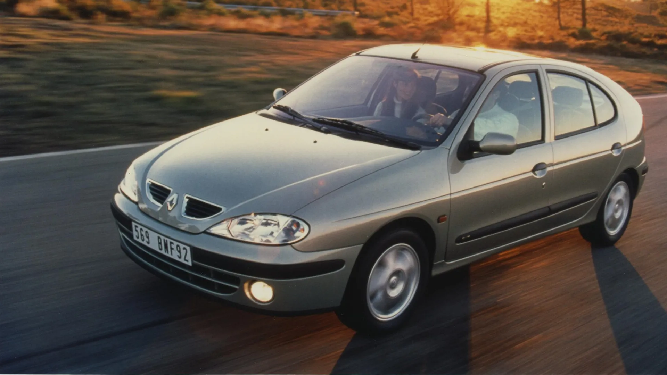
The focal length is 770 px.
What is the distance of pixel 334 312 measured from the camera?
471cm

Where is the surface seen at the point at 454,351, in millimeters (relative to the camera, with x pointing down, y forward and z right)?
(925, 4336, 682)

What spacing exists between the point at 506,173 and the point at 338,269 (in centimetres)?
156

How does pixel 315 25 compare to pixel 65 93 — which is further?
pixel 315 25

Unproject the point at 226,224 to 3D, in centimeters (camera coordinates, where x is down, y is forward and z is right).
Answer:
(19, 400, -56)

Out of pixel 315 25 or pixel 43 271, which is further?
pixel 315 25

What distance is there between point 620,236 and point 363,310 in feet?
11.3

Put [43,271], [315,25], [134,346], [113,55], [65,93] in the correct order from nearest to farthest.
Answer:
[134,346], [43,271], [65,93], [113,55], [315,25]

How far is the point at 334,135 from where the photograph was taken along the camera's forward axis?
4.95m

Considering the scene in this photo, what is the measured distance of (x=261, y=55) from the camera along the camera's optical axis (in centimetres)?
1662

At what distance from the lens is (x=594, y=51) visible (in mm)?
35312

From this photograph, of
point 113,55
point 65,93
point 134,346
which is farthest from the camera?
point 113,55

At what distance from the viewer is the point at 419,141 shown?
4820 millimetres

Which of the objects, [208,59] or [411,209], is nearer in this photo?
[411,209]

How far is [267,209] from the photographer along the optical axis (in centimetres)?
399

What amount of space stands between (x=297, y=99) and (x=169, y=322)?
6.89 ft

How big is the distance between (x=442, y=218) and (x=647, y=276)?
85.3 inches

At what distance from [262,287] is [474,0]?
4723 centimetres

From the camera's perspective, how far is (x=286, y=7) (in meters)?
40.4

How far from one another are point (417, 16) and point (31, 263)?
50.3 meters

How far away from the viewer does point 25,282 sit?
4781 mm

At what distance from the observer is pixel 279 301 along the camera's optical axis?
3.97m

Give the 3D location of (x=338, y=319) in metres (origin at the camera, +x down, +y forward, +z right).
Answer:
(0.77, 4.46, 0.03)
